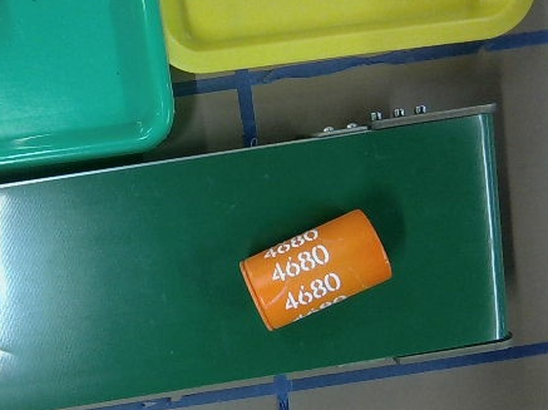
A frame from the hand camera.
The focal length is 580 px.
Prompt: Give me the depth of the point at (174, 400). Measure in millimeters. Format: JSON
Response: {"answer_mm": 449}

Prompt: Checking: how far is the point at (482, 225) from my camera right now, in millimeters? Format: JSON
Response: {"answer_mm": 384}

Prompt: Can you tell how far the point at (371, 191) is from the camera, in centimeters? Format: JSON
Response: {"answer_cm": 37.5}

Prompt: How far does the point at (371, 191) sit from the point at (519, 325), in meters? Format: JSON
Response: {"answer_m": 0.195}

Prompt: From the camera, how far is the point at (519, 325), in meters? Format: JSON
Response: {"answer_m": 0.473}

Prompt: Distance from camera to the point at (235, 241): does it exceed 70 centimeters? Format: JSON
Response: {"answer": false}

